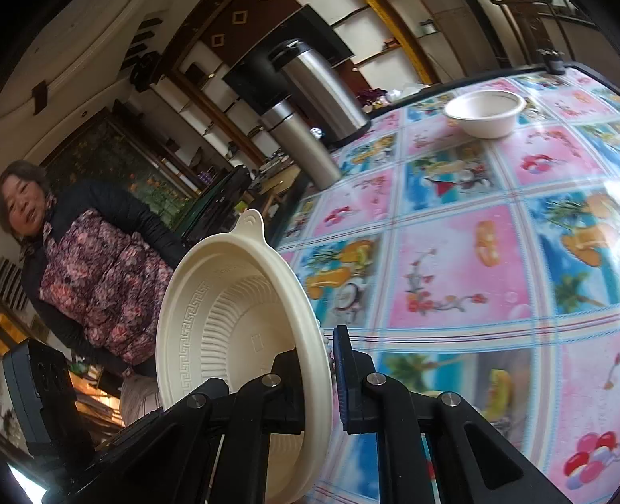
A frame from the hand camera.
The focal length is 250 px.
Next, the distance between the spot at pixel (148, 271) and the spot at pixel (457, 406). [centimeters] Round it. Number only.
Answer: 66
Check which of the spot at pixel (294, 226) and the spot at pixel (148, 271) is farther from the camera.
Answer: spot at pixel (148, 271)
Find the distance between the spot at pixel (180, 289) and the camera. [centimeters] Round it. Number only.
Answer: 14
